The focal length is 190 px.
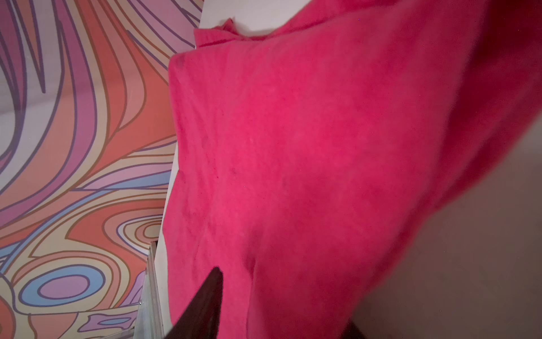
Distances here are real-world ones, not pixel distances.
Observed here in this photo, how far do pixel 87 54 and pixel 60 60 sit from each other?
32mm

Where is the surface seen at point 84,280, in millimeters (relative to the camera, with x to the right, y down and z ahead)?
(-375, 223, 401)

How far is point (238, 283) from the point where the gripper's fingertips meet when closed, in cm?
4.2

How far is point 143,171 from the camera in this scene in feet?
1.216

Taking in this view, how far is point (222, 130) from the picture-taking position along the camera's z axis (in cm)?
14.7

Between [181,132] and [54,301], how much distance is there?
1.550 feet

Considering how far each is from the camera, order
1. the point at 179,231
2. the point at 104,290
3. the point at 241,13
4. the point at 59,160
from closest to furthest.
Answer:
1. the point at 241,13
2. the point at 179,231
3. the point at 59,160
4. the point at 104,290

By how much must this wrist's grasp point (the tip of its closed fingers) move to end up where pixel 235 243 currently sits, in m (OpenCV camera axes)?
(-0.017, -0.001, 0.037)

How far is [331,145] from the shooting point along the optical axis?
72 mm

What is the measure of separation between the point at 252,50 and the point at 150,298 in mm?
470

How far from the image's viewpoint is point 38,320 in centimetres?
38.6

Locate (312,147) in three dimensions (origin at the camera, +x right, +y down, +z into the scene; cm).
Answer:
(2.1, -0.8, 7.7)

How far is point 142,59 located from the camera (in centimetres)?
30.1

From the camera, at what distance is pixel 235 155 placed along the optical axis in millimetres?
126

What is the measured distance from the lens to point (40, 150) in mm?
285

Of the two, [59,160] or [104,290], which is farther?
[104,290]

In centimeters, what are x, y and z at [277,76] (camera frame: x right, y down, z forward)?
(0.8, -4.2, 9.4)

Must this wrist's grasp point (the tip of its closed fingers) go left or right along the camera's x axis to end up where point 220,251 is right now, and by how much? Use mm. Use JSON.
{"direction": "left", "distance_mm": 31}

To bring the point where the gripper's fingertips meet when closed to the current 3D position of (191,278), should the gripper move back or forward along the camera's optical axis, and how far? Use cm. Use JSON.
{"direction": "forward", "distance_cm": 8.8}

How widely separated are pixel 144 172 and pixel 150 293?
236mm

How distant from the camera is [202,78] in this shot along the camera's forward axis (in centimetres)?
17.8

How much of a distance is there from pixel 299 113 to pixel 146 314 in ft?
1.650

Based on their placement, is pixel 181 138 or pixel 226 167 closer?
pixel 226 167

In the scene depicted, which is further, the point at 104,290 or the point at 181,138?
the point at 104,290

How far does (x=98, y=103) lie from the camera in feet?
0.977

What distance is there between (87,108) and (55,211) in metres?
0.178

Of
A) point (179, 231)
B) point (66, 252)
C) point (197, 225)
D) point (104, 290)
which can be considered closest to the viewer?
point (197, 225)
